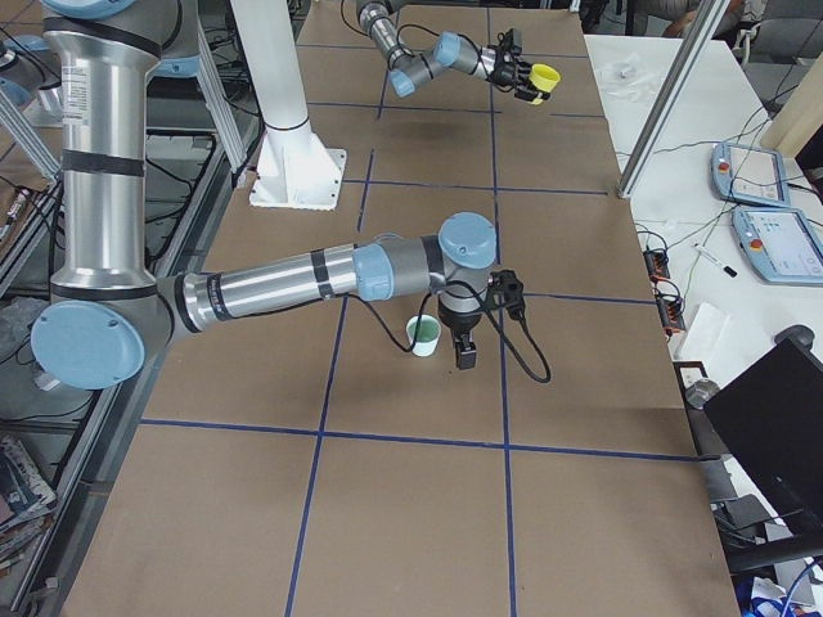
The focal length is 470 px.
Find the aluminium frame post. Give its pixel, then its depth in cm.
(706, 25), 101.2 cm
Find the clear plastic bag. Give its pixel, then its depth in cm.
(628, 79), 195.3 cm
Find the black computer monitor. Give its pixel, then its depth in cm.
(769, 420), 82.9 cm
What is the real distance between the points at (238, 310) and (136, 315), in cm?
16.6
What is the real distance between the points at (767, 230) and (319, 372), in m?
1.43
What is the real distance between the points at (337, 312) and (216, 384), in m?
0.33
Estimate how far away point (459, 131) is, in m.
1.64
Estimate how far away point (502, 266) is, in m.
1.29
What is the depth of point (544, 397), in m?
1.07
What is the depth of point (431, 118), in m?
1.69
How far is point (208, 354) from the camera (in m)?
1.13
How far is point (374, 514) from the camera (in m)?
0.93
